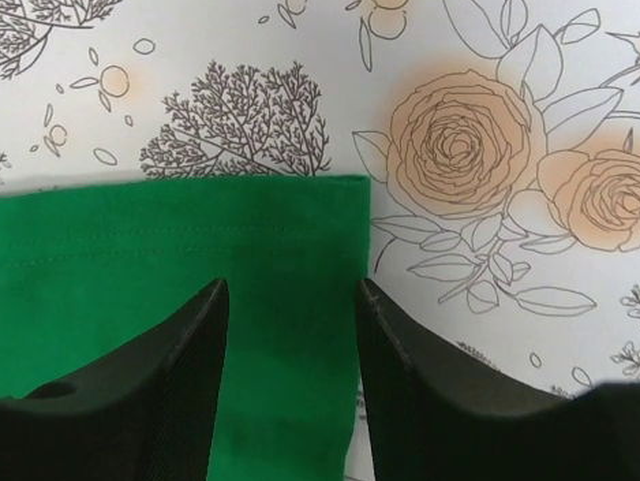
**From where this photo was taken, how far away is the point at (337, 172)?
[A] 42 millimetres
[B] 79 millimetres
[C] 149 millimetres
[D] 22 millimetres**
C

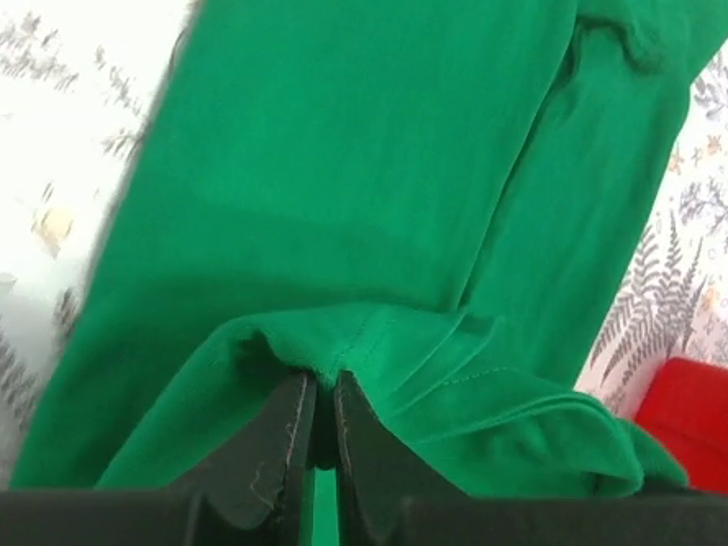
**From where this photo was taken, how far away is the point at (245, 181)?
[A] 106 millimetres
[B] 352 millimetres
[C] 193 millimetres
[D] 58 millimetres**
C

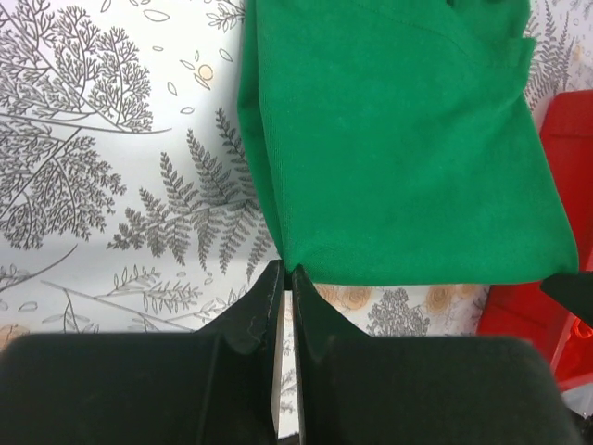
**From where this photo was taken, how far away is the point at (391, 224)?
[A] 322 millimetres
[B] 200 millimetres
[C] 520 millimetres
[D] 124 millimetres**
B

